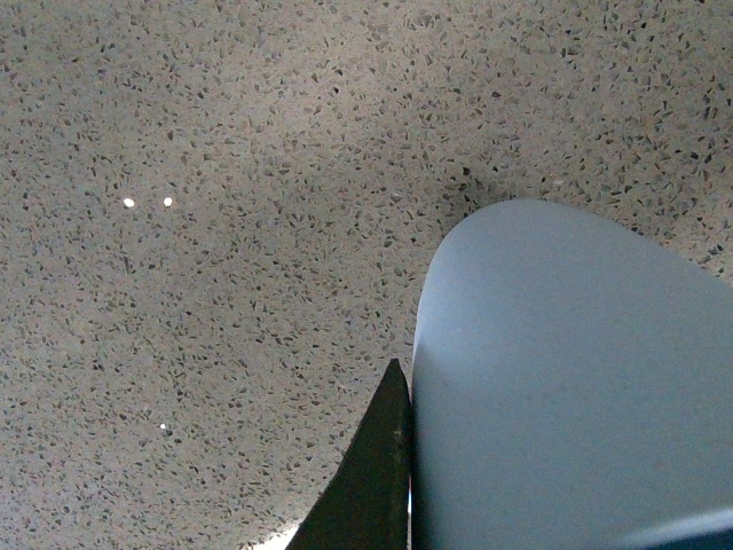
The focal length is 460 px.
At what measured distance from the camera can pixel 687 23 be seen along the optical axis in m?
0.14

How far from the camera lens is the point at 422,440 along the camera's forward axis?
7.8 cm

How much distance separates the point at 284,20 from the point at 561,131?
0.10 m

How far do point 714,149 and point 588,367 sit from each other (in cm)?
12.1

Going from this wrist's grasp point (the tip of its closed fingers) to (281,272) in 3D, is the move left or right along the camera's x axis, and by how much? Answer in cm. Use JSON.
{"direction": "left", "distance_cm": 4.0}

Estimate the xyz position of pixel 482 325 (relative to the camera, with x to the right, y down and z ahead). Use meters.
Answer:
(0.022, 0.008, 0.085)

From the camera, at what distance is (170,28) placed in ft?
0.54

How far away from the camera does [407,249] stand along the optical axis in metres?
0.16

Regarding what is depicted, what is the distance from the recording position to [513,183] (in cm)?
15.4

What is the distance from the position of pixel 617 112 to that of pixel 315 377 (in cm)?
13.8

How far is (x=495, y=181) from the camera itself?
15.5cm

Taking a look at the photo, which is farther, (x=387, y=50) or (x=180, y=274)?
(x=180, y=274)

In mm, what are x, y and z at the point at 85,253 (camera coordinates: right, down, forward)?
(-112, -11, 181)

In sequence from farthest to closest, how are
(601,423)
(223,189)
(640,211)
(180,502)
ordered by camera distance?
(180,502)
(223,189)
(640,211)
(601,423)

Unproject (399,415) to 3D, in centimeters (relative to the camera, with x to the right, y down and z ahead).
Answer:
(0.6, 2.3, 7.8)

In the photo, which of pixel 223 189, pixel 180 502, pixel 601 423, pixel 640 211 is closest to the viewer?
pixel 601 423

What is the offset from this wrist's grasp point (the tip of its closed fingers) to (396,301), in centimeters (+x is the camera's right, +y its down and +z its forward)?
(0.2, -1.4, 6.4)

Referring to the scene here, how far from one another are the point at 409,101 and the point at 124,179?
0.367 feet

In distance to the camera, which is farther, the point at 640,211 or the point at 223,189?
the point at 223,189

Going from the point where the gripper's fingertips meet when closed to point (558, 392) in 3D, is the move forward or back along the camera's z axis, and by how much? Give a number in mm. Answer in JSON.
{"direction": "back", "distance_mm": 35}

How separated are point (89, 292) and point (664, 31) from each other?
225 millimetres

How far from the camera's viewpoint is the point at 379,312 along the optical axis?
0.17 m

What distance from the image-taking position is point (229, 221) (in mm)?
171

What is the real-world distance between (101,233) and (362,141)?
10.9cm

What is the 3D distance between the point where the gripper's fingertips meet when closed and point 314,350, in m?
0.08

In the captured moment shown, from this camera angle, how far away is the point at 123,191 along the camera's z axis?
0.18 meters
